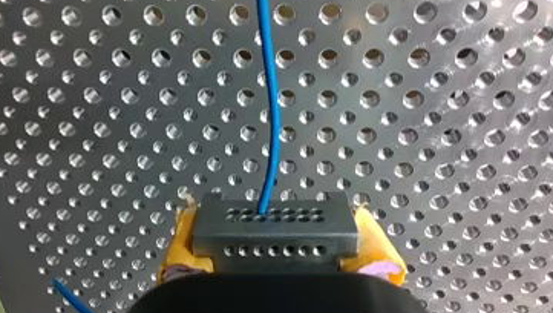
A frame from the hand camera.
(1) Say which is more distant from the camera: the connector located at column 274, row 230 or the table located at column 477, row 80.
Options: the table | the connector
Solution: the table
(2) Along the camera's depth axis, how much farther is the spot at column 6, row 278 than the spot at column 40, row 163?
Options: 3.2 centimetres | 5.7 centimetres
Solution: 5.7 centimetres
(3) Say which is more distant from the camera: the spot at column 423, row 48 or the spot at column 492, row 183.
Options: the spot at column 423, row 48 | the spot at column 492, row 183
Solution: the spot at column 492, row 183
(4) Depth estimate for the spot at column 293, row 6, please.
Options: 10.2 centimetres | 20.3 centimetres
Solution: 20.3 centimetres
